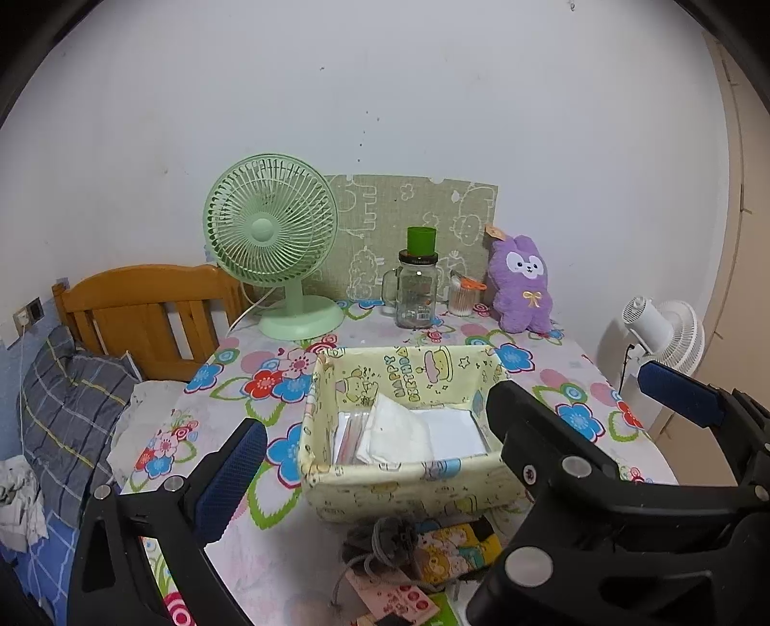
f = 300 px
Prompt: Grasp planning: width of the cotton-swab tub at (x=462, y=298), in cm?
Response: 6.8cm

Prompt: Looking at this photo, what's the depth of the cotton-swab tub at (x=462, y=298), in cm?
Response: 59.4cm

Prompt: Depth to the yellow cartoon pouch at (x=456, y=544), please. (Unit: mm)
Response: 195mm

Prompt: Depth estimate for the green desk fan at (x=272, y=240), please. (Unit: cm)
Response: 38.3cm

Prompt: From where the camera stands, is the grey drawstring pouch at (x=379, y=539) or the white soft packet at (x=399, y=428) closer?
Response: The grey drawstring pouch

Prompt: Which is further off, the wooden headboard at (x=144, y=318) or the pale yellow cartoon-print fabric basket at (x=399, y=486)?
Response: The wooden headboard

